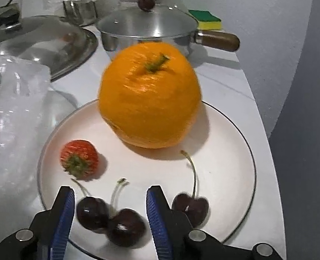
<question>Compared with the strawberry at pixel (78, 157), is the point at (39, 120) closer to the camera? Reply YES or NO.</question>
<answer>NO</answer>
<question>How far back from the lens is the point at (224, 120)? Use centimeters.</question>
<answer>22.9cm</answer>
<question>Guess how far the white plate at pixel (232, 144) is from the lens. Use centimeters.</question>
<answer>21.5cm</answer>
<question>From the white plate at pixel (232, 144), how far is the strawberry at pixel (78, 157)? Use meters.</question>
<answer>0.142m</answer>
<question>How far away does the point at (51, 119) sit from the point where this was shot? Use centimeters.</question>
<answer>26.3cm</answer>
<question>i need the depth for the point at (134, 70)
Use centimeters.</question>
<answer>16.5cm</answer>
